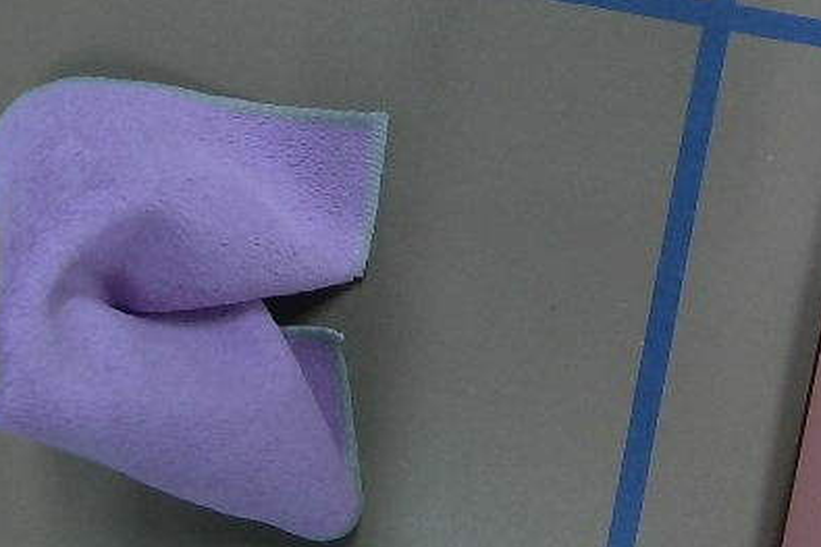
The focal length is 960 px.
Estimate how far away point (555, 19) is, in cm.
36.1
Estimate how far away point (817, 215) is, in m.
0.36
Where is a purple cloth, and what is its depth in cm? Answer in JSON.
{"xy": [156, 206], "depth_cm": 28.9}
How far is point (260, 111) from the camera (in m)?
0.35
